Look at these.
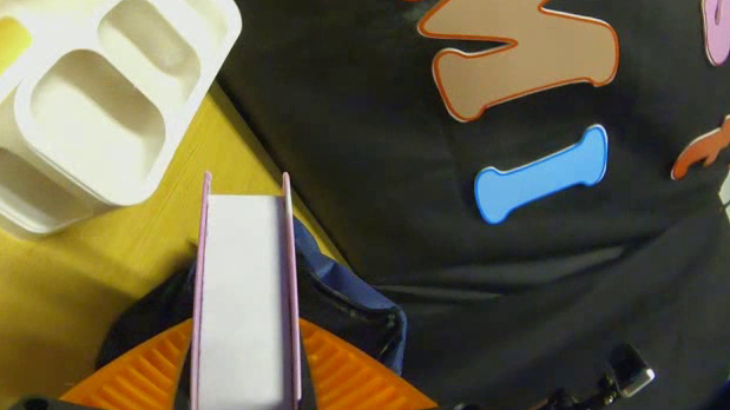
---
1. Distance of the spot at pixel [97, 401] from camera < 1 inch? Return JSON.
{"value": false}
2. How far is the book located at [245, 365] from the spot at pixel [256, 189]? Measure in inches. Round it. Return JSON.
{"value_in": 21}
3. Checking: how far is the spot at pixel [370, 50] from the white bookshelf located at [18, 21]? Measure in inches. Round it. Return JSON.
{"value_in": 16}
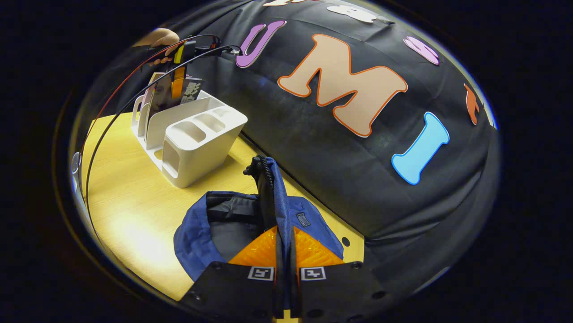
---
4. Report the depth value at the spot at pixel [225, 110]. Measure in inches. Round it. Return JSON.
{"value_in": 16}
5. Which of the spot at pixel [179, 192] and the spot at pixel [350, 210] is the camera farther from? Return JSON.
{"value": "spot at pixel [350, 210]"}
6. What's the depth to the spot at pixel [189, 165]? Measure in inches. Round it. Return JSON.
{"value_in": 10}
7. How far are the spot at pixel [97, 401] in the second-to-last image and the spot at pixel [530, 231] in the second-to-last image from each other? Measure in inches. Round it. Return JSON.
{"value_in": 34}
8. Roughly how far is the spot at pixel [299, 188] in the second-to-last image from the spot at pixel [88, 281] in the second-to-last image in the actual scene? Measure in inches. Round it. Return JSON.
{"value_in": 18}
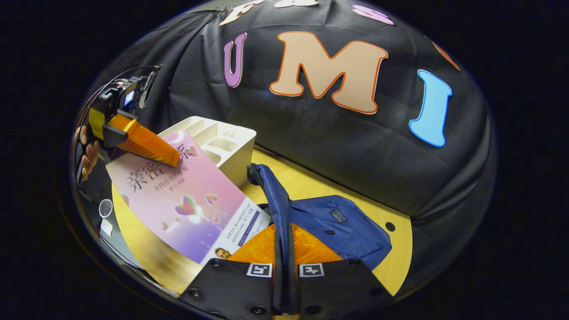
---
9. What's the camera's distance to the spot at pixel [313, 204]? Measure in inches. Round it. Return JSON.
{"value_in": 15}
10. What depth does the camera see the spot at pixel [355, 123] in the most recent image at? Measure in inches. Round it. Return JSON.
{"value_in": 16}
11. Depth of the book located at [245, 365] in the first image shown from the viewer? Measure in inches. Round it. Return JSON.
{"value_in": 4}
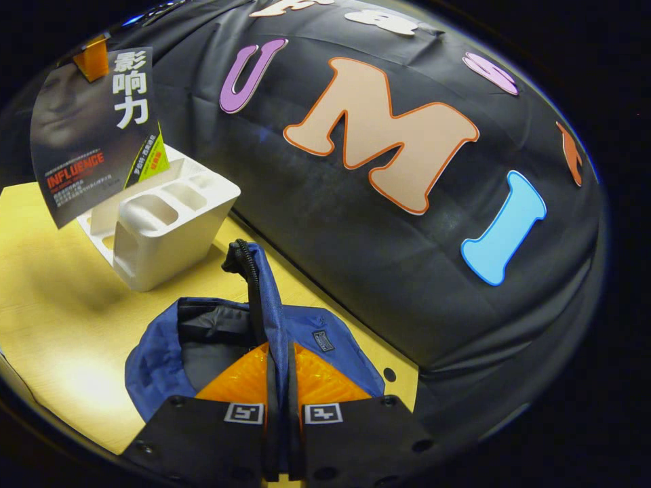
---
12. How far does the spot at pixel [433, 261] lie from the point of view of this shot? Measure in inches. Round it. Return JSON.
{"value_in": 18}
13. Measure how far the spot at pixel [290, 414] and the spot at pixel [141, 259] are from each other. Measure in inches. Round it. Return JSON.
{"value_in": 12}
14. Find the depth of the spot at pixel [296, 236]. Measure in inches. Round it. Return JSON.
{"value_in": 23}
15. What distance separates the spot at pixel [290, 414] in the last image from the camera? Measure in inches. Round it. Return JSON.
{"value_in": 2}
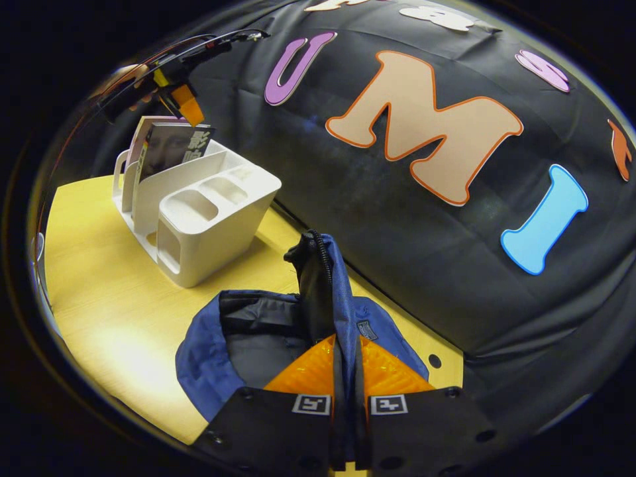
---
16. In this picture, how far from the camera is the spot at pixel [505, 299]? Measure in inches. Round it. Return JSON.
{"value_in": 14}
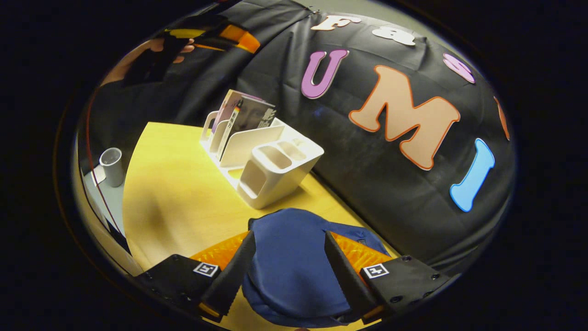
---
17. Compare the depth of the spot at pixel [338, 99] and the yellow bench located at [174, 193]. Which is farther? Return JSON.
{"value": "spot at pixel [338, 99]"}
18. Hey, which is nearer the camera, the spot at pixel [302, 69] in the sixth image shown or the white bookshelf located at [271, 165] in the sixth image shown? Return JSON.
{"value": "white bookshelf located at [271, 165] in the sixth image shown"}
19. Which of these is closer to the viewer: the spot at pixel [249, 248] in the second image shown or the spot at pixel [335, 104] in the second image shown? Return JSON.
{"value": "spot at pixel [249, 248] in the second image shown"}
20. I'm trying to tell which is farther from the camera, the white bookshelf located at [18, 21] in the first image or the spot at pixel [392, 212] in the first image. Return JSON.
{"value": "spot at pixel [392, 212] in the first image"}
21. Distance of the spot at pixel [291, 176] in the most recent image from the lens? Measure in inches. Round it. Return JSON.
{"value_in": 15}
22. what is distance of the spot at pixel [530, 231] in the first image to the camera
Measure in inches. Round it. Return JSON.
{"value_in": 32}
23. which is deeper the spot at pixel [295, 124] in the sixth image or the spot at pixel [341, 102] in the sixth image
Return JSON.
{"value": "spot at pixel [295, 124] in the sixth image"}
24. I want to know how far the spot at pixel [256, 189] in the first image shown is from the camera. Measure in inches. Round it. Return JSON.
{"value_in": 23}
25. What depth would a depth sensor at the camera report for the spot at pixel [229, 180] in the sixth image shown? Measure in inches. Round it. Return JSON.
{"value_in": 15}
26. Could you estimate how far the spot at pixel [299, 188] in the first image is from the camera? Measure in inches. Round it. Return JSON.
{"value_in": 27}
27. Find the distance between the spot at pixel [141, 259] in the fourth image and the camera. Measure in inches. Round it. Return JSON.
{"value_in": 9}
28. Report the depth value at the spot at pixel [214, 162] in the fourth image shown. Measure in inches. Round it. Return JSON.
{"value_in": 21}
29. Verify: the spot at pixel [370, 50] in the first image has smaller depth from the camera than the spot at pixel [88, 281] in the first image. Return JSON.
{"value": false}
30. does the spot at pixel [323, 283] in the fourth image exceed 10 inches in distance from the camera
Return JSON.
{"value": true}
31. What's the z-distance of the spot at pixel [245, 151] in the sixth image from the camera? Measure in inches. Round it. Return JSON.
{"value_in": 17}
